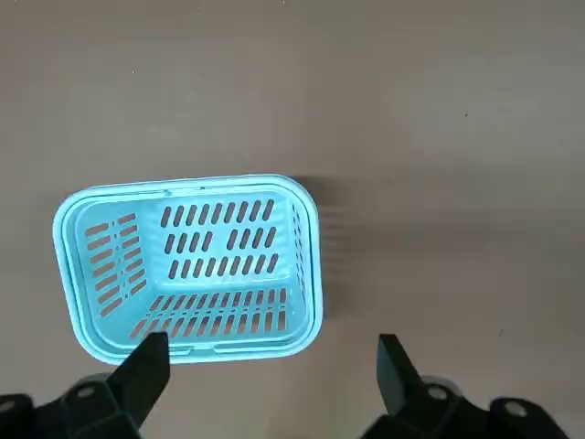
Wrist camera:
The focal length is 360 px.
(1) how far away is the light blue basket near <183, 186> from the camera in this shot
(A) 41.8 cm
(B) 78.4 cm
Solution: A
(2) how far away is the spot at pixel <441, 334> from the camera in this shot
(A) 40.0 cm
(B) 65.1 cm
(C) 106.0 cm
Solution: B
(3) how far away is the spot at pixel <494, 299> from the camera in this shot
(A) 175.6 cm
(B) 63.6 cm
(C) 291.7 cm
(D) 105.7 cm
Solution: B
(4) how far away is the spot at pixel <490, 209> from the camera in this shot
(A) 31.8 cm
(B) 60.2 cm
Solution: B
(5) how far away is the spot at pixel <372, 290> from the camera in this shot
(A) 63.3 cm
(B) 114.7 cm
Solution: A
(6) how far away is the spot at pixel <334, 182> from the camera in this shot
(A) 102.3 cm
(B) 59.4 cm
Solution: B
